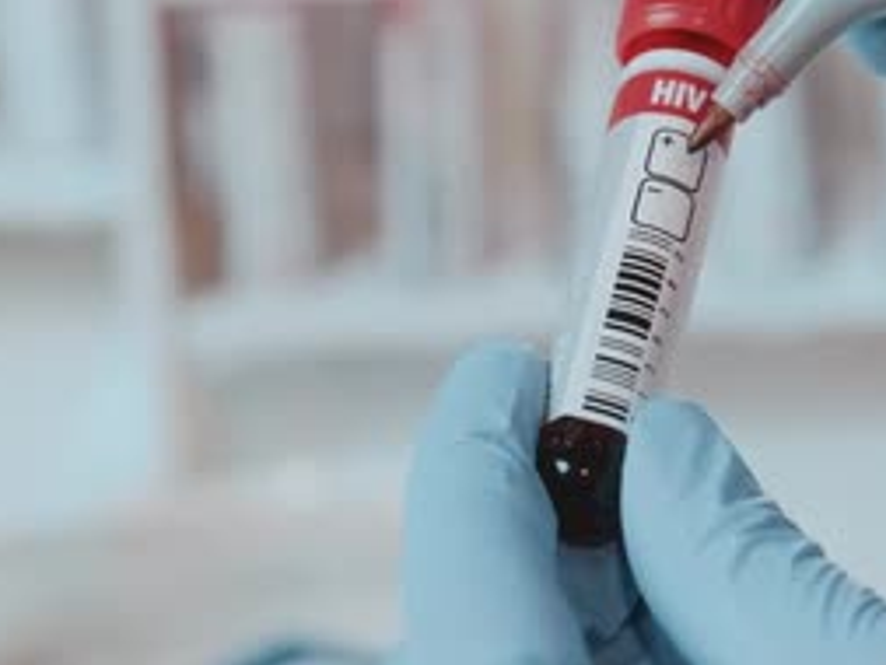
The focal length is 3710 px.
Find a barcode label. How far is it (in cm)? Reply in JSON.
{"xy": [639, 253], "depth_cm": 44.3}
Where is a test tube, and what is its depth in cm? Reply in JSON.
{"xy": [649, 201], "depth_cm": 44.3}
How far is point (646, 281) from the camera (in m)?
0.442
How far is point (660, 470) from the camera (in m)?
0.431
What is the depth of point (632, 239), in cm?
44.3
